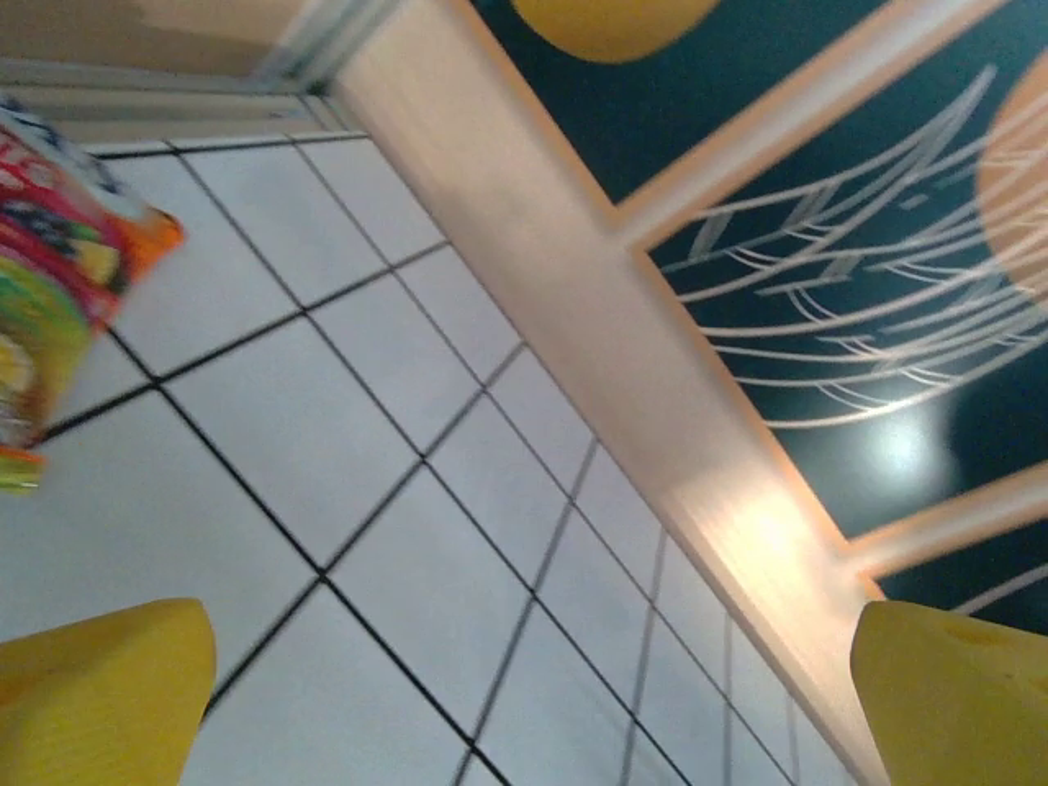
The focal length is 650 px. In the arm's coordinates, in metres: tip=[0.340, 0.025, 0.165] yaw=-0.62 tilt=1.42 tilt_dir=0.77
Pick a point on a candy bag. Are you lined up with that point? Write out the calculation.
Candy bag: pixel (82, 238)
Where the gripper would land if lowered vertically: below the image
Offset right in the image ≈ -0.089 m
Offset up in the image ≈ 0.148 m
Image right, in the arm's axes = (cos(yaw), sin(yaw)) = (cos(-0.62), sin(-0.62)) = (0.814, -0.581)
Image up, in the arm's axes = (-sin(yaw), cos(yaw)) = (0.581, 0.814)
Move = offset right × image right + offset up × image up = -0.089 × (0.814, -0.581) + 0.148 × (0.581, 0.814) = (0.014, 0.172) m
Goal = tip + move = (0.340, 0.025) + (0.014, 0.172) = (0.354, 0.197) m
Distance to move = √(0.014² + 0.172²) = 0.173 m
Lined up (within 0.02 m)? 0.173 ≥ 0.02, so no
